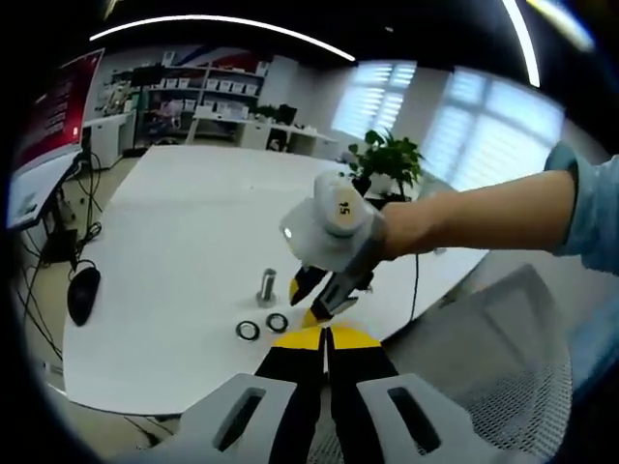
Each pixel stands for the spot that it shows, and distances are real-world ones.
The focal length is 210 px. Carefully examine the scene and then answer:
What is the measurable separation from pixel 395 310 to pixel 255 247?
329mm

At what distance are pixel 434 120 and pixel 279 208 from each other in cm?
305.7

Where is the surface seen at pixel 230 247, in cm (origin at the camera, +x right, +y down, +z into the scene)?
(-19.1, 2.4, 39.9)

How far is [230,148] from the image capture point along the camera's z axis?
1.036 metres

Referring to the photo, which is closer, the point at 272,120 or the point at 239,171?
the point at 239,171

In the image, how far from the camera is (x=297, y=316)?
0.320m

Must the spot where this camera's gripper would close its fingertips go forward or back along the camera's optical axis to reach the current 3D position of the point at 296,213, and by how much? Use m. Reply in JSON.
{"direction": "forward", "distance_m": 0.053}

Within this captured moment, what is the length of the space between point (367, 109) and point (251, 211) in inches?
163.29

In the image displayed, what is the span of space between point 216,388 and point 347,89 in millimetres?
5401

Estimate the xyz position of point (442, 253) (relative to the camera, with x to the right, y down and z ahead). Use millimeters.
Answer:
(501, 72, 748)

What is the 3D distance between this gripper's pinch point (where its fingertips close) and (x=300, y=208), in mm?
93

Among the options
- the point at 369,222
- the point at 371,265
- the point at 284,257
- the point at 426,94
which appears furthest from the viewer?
the point at 426,94

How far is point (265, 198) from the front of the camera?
0.631 m

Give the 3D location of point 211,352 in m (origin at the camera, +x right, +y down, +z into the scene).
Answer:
(-0.151, 0.157, 0.216)

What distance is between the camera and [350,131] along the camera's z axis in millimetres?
4017

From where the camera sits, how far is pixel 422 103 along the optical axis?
8.257ft

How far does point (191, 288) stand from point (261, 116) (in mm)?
3743

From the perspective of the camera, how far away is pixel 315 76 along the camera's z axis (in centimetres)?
477.7

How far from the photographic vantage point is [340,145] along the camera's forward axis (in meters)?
4.242

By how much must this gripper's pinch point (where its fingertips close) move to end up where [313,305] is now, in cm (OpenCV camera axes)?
(-0.8, 3.6, 12.0)

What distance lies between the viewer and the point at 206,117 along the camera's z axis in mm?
2183

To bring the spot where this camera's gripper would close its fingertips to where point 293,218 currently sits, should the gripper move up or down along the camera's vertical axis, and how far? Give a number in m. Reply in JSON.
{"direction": "up", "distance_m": 0.066}

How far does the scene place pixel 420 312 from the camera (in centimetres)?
41.4

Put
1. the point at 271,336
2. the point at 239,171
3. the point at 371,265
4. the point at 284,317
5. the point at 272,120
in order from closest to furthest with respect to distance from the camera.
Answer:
1. the point at 371,265
2. the point at 271,336
3. the point at 284,317
4. the point at 239,171
5. the point at 272,120

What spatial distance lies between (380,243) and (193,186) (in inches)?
24.39

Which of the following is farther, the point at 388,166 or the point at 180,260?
the point at 388,166

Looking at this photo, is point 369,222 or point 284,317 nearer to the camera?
point 369,222
